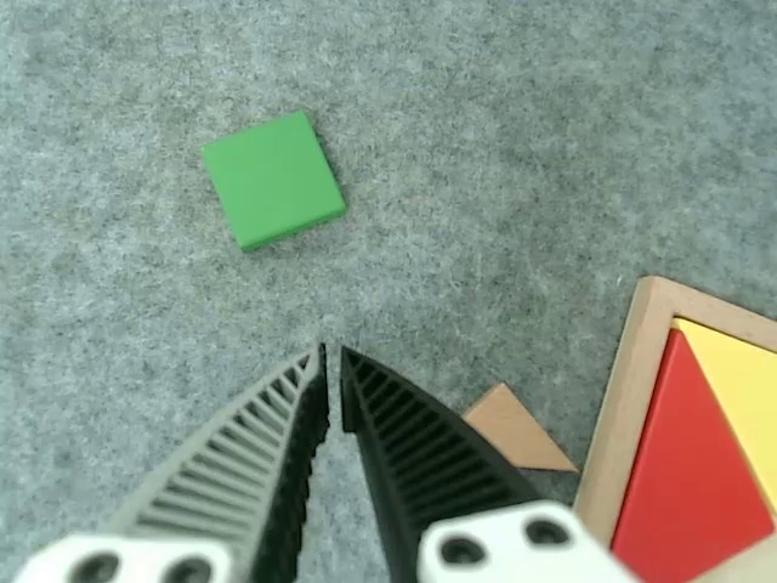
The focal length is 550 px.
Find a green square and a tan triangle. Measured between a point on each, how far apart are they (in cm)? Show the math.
Green square: at (270, 179), depth ≈ 17.2 cm
Tan triangle: at (516, 428), depth ≈ 16.6 cm
Difference in the image plane ≈ 10.7 cm
Depth difference = 17.2 - 16.6 = 0.6 cm
Distance = √(difference in the image plane² + depth difference²) = √(10.7² + 0.6²) = 10.7 cm
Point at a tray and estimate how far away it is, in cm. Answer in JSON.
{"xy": [622, 407], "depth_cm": 16.6}
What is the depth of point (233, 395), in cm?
16.8
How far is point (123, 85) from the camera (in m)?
0.185
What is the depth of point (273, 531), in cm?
8.1
